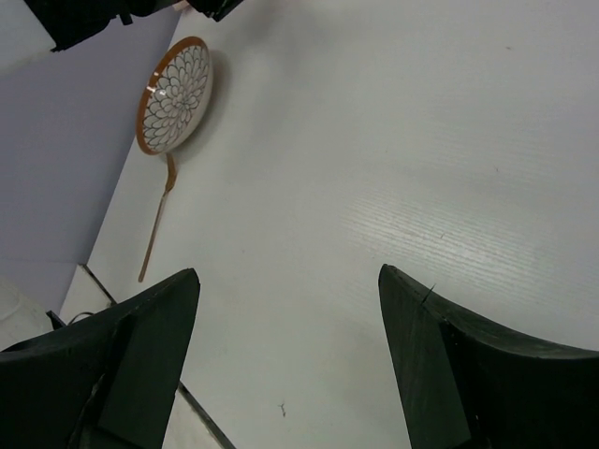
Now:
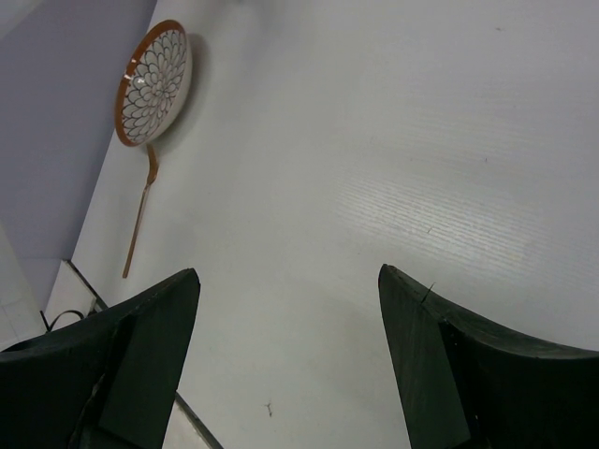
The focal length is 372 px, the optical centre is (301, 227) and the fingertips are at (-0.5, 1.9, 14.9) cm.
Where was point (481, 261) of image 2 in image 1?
[492, 265]
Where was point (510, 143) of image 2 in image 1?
[520, 154]
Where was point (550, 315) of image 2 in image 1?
[558, 317]
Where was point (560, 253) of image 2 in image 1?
[567, 257]
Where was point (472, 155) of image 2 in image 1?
[483, 166]
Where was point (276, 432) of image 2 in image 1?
[290, 432]
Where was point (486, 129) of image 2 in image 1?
[496, 141]
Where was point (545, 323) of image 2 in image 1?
[553, 324]
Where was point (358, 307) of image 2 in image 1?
[369, 322]
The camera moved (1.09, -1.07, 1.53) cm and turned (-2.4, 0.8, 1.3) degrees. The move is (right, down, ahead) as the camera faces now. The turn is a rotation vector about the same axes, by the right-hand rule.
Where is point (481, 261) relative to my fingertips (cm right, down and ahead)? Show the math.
Match in image 1: (492, 265)
Lens distortion: small
Corrected for the turn = (492, 265) rotated by (2.4, -0.8, -1.3) degrees = (486, 245)
Shift in y = 245 - 261 = -16 px
Pixels from centre = 245 - 227 = 18 px
Depth = (focal length * move down - pixels from centre * move ahead) / shift = (372 * (-1.07) - 18 * 1.53) / (-16) = (-398.04 - 27.54) / (-16) = -425.58 / (-16) = 26.6 cm
Right of the camera = (x - centre x) * depth / focal length = (481 - 301) * 26.6 / 372 = 12.9 cm
Down from the camera = (y - centre y) * depth / focal length = (261 - 227) * 26.6 / 372 = 2.4 cm
From the fingertips = (right, down, depth) - fingertips = (12.9, 2.4, 26.6) - (-0.5, 1.9, 14.9) = (13.4, 0.5, 11.7) cm
Is that point where the fingertips would close? no
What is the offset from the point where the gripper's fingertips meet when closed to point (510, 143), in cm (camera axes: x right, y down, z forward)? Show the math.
Match in image 1: (520, 154)
Lens distortion: small
Corrected for the turn = (520, 154) rotated by (2.4, -0.8, -1.3) degrees = (513, 133)
Shift in y = 133 - 143 = -10 px
Pixels from centre = 133 - 227 = -94 px
Depth = (focal length * move down - pixels from centre * move ahead) / shift = (372 * (-1.07) - (-94) * 1.53) / (-10) = (-398.04 - (-143.82)) / (-10) = -254.22 / (-10) = 25.4 cm
Right of the camera: about 14.5 cm
Down from the camera: about -5.8 cm
From the fingertips = (right, down, depth) - fingertips = (14.5, -5.8, 25.4) - (-0.5, 1.9, 14.9) = (15.0, -7.7, 10.5) cm
Is that point where the fingertips would close? no
